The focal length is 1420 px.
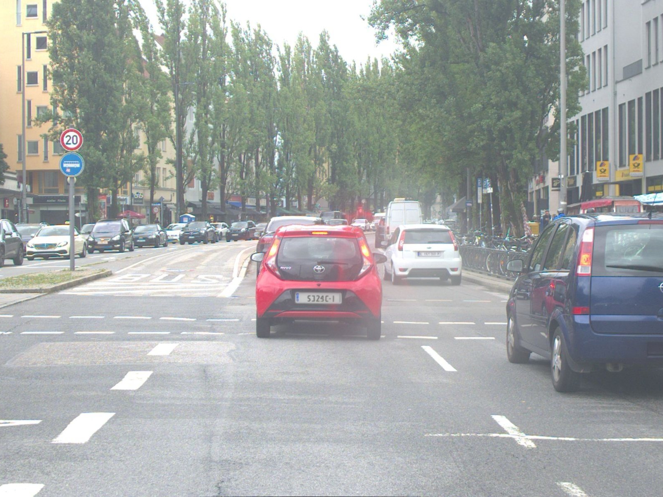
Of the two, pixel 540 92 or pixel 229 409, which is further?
pixel 540 92

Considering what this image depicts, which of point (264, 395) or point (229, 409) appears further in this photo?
point (264, 395)

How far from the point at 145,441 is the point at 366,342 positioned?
8.15 m

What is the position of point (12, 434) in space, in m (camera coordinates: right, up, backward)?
(-2.26, -1.31, -10.04)

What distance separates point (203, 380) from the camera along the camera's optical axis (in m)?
13.3

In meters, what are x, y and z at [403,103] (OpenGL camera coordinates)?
(3.42, 6.81, -67.10)

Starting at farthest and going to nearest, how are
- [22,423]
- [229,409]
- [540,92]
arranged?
[540,92] → [229,409] → [22,423]

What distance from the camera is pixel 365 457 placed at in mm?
9097

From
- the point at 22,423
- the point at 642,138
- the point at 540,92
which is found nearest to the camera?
the point at 22,423

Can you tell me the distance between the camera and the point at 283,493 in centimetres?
790

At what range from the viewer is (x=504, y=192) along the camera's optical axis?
73.0m

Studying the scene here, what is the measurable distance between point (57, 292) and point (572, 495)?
2040 cm

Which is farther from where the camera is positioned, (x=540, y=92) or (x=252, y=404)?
(x=540, y=92)

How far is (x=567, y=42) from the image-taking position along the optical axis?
62.6m

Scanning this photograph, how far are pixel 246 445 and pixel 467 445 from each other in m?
1.49

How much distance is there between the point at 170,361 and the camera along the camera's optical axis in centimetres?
1497

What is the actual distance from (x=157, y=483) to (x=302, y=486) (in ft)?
2.77

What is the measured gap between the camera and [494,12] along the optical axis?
64.4 meters

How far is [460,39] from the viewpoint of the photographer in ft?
218

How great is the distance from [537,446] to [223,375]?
4716 millimetres

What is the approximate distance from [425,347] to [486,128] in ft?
157

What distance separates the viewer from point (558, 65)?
63262 millimetres

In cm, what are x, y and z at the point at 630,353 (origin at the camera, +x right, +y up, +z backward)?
(246, -86, -1171)
